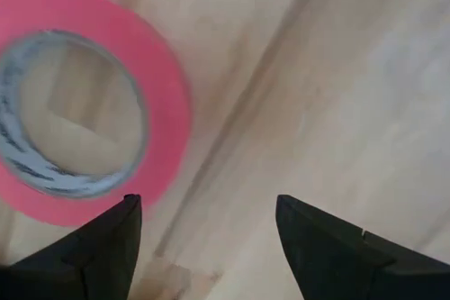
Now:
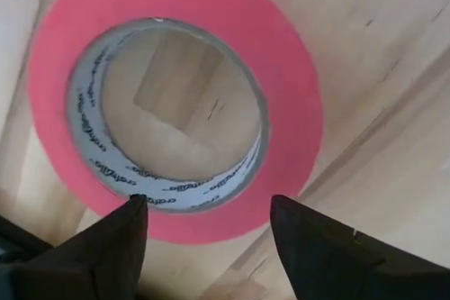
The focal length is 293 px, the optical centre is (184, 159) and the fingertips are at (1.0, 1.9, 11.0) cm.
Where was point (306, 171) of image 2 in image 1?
[179, 155]
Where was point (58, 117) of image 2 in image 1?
out of view
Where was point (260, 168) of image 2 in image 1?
[144, 156]
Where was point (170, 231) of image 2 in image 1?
[83, 215]
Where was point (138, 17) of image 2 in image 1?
[31, 29]
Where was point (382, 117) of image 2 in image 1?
[240, 101]
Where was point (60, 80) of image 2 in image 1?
out of view
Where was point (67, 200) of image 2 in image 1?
out of view
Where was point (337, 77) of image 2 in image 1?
[201, 71]
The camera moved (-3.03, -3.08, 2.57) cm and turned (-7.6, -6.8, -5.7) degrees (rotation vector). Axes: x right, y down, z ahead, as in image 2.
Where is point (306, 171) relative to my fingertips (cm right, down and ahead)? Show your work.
In image 1: (179, 155)
Lens distortion: small
With the camera's turn undone = (179, 155) rotated by (7.6, 6.8, 5.7) degrees = (216, 117)
Disparity in x = 216 - 306 = -90 px
Pixels from centre = 216 - 184 = 32 px
Depth = (focal length · move right - pixels from centre · move ahead) / disparity = (293 · (-3.03) - 32 · 2.57) / (-90) = (-887.79 - 82.24) / (-90) = -970.03 / (-90) = 10.8 cm
Right of the camera = (x - centre x) · depth / focal length = (306 - 184) · 10.8 / 293 = 4.5 cm
Down from the camera = (y - centre y) · depth / focal length = (171 - 159) · 10.8 / 293 = 0.4 cm
From the fingertips = (right, down, depth) - fingertips = (4.5, 0.4, 10.8) - (1.0, 1.9, 11.0) = (3.5, -1.5, -0.2) cm
If I closed now, would that point be between the fingertips? maybe
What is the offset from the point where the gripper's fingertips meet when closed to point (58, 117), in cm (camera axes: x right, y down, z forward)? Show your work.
In image 1: out of view, so can't triangulate
Estimated depth ≈ 13.1 cm
Right of the camera = (x - centre x) · depth / focal length = (58 - 184) · 13.1 / 293 = -5.6 cm
Down from the camera = (y - centre y) · depth / focal length = (117 - 159) · 13.1 / 293 = -1.9 cm
From the fingertips = (right, down, depth) - fingertips = (-5.6, -1.9, 13.1) - (1.0, 1.9, 11.0) = (-6.6, -3.8, 2.1) cm
If I closed now, would that point be between the fingertips? no
